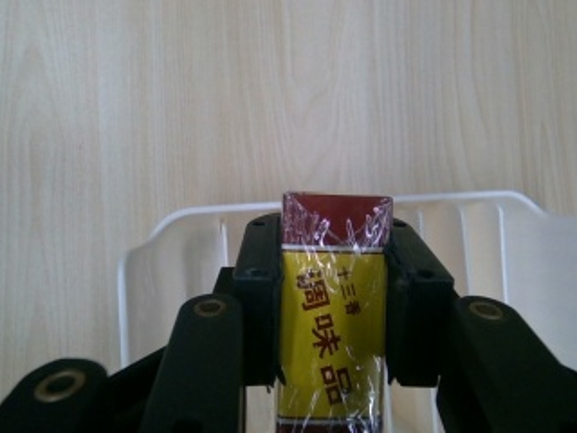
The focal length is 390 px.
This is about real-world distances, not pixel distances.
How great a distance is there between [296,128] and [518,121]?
0.556ft

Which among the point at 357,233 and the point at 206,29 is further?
the point at 206,29

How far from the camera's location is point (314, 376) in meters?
0.080

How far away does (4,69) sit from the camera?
232 millimetres

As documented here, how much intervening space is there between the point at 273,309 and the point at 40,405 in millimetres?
39

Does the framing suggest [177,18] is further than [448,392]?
Yes

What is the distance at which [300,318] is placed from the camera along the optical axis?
0.081 m

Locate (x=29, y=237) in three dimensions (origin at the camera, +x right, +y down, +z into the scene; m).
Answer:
(-0.154, 0.012, 0.231)

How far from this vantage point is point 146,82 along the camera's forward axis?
0.807 ft

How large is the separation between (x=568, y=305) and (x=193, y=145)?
0.246 metres

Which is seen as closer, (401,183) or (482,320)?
(482,320)

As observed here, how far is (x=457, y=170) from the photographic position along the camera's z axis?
28.1cm

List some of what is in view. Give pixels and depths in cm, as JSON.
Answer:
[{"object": "yellow seasoning packet", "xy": [332, 336], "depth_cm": 8.1}, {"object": "white tray", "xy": [177, 224], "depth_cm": 24.6}]

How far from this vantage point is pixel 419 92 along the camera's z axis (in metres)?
0.278

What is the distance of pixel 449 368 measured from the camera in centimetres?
6.8

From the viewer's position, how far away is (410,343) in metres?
0.075

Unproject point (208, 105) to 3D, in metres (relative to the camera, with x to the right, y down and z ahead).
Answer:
(-0.052, -0.071, 0.252)
